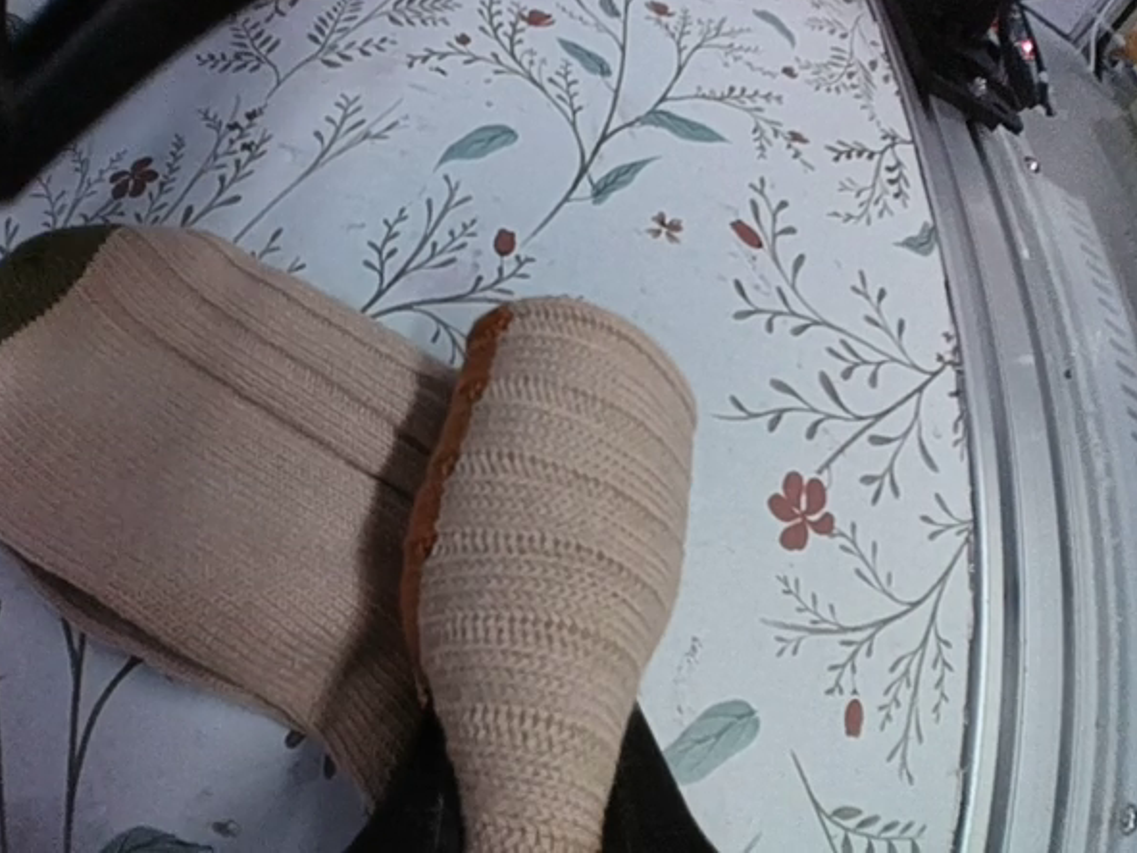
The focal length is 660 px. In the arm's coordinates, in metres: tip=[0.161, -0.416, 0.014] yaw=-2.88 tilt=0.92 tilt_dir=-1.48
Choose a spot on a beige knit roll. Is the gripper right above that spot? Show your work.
Beige knit roll: pixel (560, 468)
Spot straight below the gripper: (533, 713)
Error right in the picture: about -0.002 m
Error up in the picture: about 0.033 m
Picture right, in the arm's axes = (cos(yaw), sin(yaw)) = (cos(-2.88), sin(-2.88)) = (-0.966, -0.259)
Picture up, in the arm's axes = (-sin(yaw), cos(yaw)) = (0.259, -0.966)
Move = error right * picture right + error up * picture up = -0.002 * (-0.966, -0.259) + 0.033 * (0.259, -0.966) = (0.010, -0.031) m
Target = tip + move = (0.161, -0.416) + (0.010, -0.031) = (0.171, -0.447) m
Length of the move = sqrt(0.010^2 + (-0.031)^2) = 0.033 m
Lined up (within 0.02 m)? 0.033 >= 0.02, so no
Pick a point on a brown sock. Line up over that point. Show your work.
Brown sock: pixel (193, 438)
Spot straight below the gripper: (533, 713)
Error right in the picture: about -0.060 m
Error up in the picture: about 0.043 m
Picture right, in the arm's axes = (cos(yaw), sin(yaw)) = (cos(-2.88), sin(-2.88)) = (-0.966, -0.259)
Picture up, in the arm's axes = (-sin(yaw), cos(yaw)) = (0.259, -0.966)
Move = error right * picture right + error up * picture up = -0.060 * (-0.966, -0.259) + 0.043 * (0.259, -0.966) = (0.069, -0.026) m
Target = tip + move = (0.161, -0.416) + (0.069, -0.026) = (0.230, -0.442) m
Length of the move = sqrt(0.069^2 + (-0.026)^2) = 0.074 m
Lined up to begin with (within 0.02 m)? 0.074 >= 0.02, so no
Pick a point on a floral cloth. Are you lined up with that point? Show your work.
Floral cloth: pixel (456, 122)
Spot straight below the gripper: (533, 713)
Error right in the picture: about -0.017 m
Error up in the picture: about 0.146 m
Picture right, in the arm's axes = (cos(yaw), sin(yaw)) = (cos(-2.88), sin(-2.88)) = (-0.966, -0.259)
Picture up, in the arm's axes = (-sin(yaw), cos(yaw)) = (0.259, -0.966)
Move = error right * picture right + error up * picture up = -0.017 * (-0.966, -0.259) + 0.146 * (0.259, -0.966) = (0.054, -0.137) m
Target = tip + move = (0.161, -0.416) + (0.054, -0.137) = (0.215, -0.553) m
Length of the move = sqrt(0.054^2 + (-0.137)^2) = 0.147 m
Lined up (within 0.02 m)? 0.147 >= 0.02, so no
